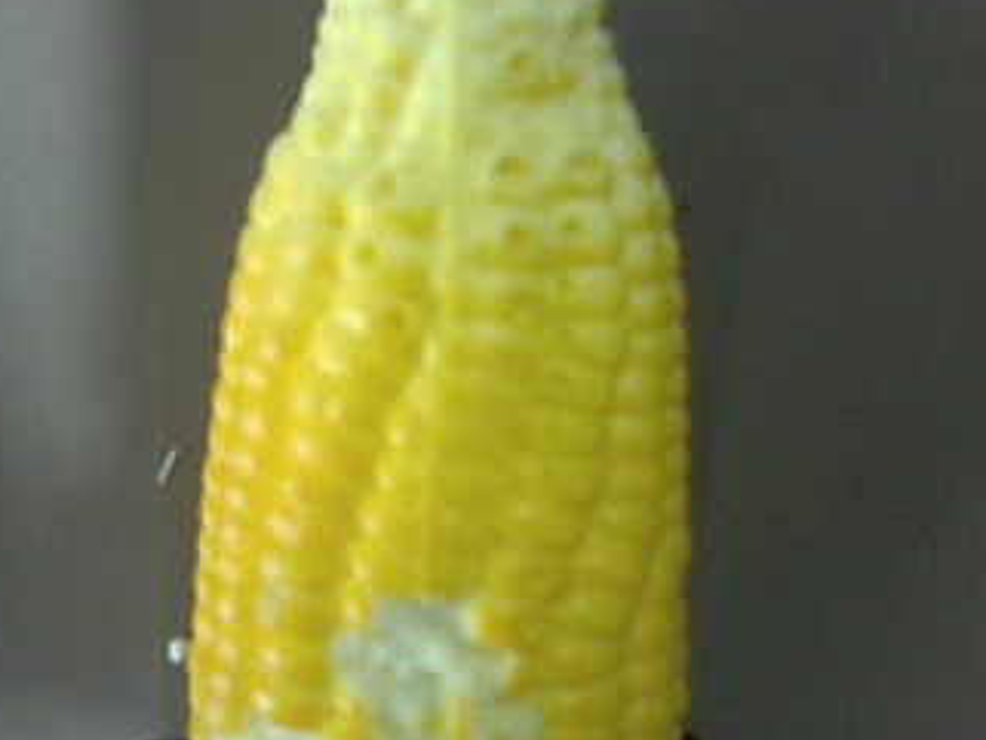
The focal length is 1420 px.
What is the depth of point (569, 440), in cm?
12.1
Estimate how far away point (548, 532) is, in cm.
12.2
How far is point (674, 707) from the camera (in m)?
0.131
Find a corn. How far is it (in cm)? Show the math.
Location: (437, 649)
Opposite edges: (213, 402), (683, 402)
Size in pixels = 683 - 213 = 470 px
Physical size ~ 4.2 cm
Depth = focal length * physical size / size in pixels = 1420 * 4.2 / 470 = 12.7 cm
